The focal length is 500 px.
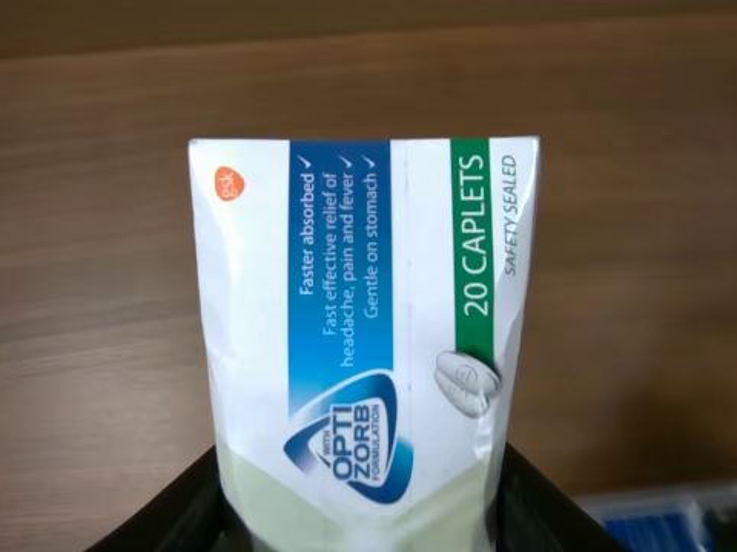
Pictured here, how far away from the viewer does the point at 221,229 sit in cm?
6.9

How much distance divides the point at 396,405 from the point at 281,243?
0.090 ft

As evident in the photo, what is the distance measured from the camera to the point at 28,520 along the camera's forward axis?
0.313m

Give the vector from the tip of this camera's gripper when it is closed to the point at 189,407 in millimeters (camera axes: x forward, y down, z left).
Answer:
(239, 55, 119)

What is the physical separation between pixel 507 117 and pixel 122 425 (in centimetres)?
36.7

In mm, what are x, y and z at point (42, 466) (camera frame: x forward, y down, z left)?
(324, 126, 215)

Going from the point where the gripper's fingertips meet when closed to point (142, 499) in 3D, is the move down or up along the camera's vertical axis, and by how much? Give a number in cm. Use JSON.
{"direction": "down", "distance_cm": 10.9}

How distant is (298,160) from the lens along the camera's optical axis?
70 mm

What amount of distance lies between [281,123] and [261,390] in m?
0.370

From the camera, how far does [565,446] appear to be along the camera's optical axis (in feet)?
1.051

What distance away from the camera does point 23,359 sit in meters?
0.348

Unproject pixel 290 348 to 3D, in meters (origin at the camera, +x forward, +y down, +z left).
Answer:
(0.069, 0.010, 0.011)

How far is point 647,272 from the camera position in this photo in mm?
358

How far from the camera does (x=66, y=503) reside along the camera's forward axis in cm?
31.6

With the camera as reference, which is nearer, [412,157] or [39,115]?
[412,157]

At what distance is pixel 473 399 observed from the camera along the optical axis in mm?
69

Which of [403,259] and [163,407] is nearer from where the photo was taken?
[403,259]

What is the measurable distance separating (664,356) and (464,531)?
0.327 metres

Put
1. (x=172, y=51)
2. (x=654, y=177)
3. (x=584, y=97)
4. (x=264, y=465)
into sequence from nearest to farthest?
(x=264, y=465) < (x=654, y=177) < (x=584, y=97) < (x=172, y=51)

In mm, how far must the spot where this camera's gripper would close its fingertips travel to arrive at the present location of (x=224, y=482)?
30

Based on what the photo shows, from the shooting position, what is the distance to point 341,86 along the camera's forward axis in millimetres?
417

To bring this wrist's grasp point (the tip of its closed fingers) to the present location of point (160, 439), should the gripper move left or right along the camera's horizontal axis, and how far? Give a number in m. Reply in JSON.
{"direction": "left", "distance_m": 0.136}

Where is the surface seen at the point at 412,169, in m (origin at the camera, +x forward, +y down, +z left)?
(0.071, -0.015, -0.006)

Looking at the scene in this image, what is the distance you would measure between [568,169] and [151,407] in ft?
1.153

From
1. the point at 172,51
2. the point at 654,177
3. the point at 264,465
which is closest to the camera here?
the point at 264,465

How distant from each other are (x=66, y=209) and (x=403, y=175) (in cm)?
40.0

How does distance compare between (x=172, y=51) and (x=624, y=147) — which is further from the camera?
(x=172, y=51)
